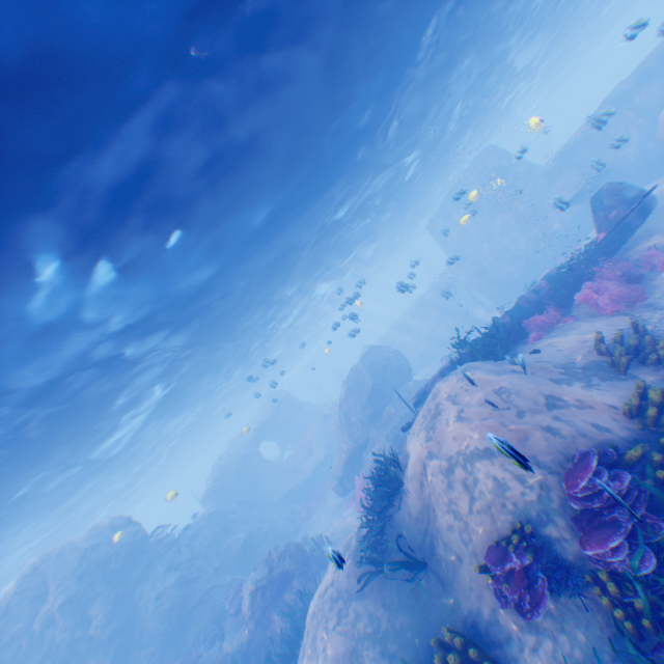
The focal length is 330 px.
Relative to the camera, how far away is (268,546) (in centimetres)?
2048

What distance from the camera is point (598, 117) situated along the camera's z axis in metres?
11.3

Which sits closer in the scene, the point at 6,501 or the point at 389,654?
the point at 389,654

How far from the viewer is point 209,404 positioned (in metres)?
31.9

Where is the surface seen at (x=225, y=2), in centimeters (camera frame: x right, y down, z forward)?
(-205, -636, 641)

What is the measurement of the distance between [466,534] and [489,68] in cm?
2466

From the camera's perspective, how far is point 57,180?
6.56 meters

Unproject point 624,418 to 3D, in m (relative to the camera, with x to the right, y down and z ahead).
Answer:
(5.74, 1.70, 6.52)

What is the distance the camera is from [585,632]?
515cm

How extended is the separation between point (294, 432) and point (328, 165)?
2881 centimetres

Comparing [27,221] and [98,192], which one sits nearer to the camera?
[27,221]

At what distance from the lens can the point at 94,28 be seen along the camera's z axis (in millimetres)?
5277

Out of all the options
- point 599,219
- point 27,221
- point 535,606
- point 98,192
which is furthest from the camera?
point 599,219

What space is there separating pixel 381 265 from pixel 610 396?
41.3 meters

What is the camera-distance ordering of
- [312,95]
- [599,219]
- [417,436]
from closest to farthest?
[417,436] → [312,95] → [599,219]

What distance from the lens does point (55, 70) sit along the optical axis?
530 centimetres

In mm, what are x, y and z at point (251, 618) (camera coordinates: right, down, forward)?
(-3235, 11543, 13359)

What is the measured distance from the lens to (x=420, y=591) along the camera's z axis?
7.65 meters

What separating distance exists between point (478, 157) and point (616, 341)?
26.8m

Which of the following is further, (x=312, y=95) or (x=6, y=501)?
(x=6, y=501)

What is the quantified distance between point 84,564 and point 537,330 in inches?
887

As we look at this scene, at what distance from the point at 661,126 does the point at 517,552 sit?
22.8 metres

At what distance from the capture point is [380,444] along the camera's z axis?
1641 cm
